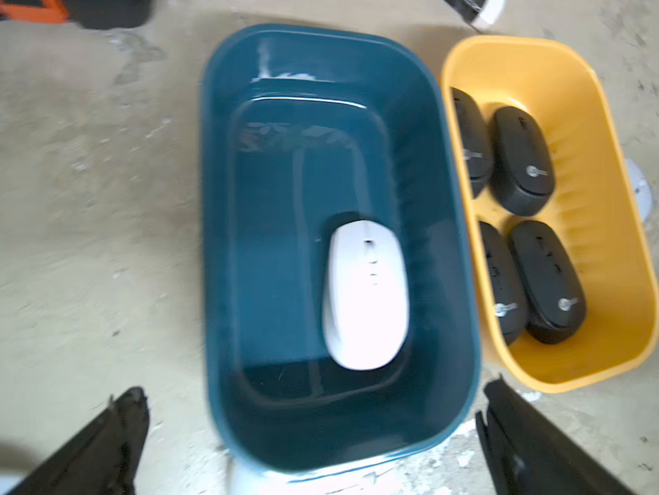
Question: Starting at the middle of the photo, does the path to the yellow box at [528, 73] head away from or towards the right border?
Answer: towards

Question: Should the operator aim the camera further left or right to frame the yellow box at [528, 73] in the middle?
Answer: right

